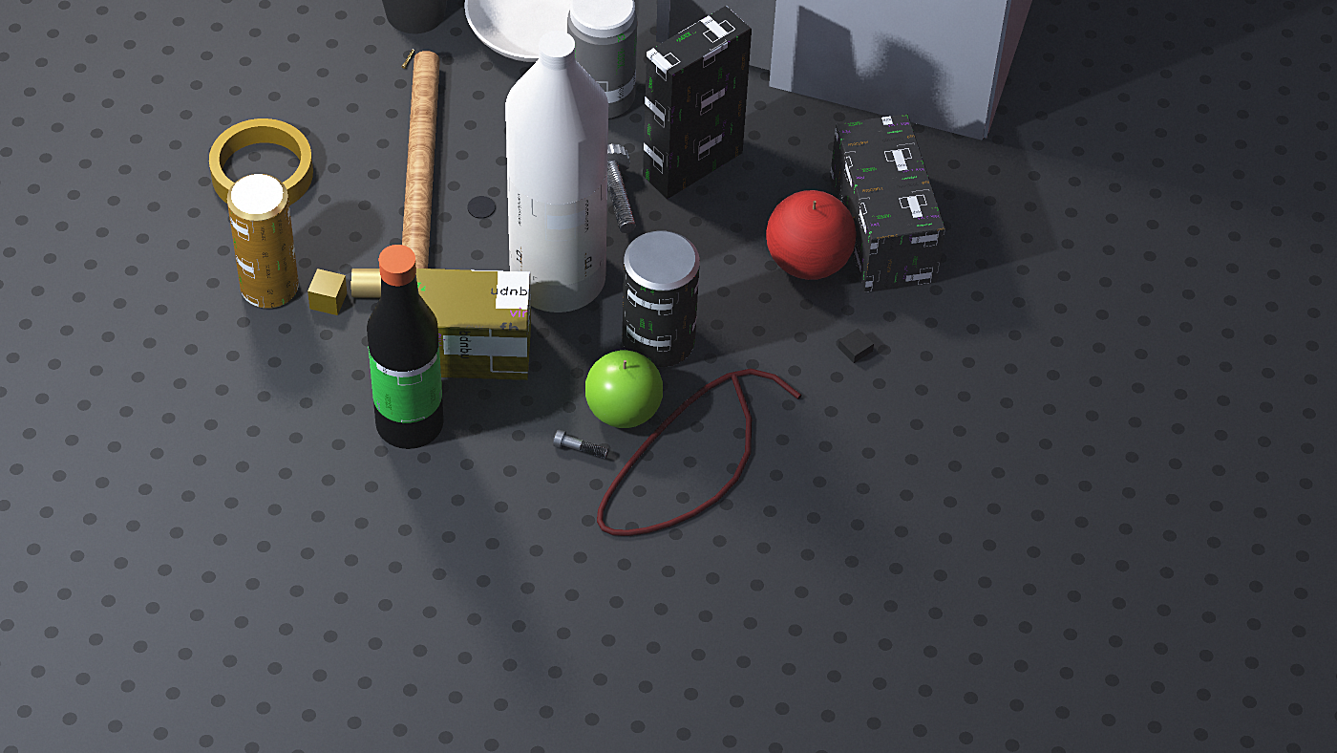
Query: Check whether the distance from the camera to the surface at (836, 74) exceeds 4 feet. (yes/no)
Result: Yes.
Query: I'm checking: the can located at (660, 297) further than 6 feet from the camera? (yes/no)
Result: Yes.
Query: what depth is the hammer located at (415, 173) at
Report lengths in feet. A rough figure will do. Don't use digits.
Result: Nine feet.
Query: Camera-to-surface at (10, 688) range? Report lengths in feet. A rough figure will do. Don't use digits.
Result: Eight feet.
